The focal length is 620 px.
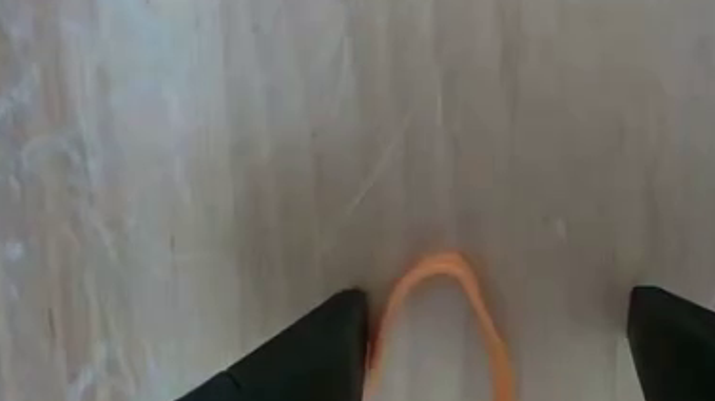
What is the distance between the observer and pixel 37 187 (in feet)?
0.350

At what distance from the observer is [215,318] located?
109 mm

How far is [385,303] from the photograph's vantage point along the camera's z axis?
105 mm

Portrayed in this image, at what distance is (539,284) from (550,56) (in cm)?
3.7

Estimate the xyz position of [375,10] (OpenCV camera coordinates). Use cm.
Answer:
(0.3, -2.8, 9.2)

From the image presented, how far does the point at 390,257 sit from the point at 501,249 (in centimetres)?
1.8

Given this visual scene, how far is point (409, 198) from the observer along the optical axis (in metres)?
0.099

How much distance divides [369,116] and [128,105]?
38 millimetres

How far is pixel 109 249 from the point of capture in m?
0.108

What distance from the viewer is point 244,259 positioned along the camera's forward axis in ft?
0.347

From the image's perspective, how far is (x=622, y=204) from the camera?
0.312ft

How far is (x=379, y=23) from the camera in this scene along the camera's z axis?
0.304ft

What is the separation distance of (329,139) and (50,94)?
0.044m

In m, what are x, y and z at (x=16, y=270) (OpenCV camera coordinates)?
(-0.057, 0.012, 0.111)

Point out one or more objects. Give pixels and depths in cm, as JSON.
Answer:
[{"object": "wooden table", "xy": [204, 78], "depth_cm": 9.8}]
